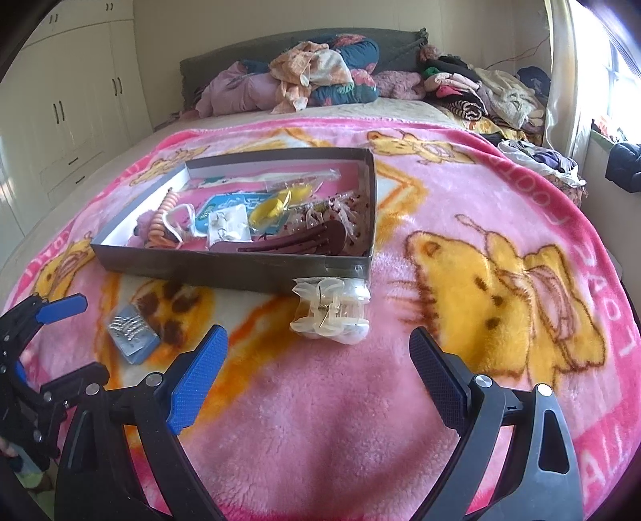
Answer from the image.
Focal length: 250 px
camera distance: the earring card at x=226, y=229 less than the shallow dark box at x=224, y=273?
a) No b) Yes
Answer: a
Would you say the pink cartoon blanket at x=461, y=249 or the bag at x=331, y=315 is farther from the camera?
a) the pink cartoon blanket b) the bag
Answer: a
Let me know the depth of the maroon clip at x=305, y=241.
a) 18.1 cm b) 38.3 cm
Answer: a
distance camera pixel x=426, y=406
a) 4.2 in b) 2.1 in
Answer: a
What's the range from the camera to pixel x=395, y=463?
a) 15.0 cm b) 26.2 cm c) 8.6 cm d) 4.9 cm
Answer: c
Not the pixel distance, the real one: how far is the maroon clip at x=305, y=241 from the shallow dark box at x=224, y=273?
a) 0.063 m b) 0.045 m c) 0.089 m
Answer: a
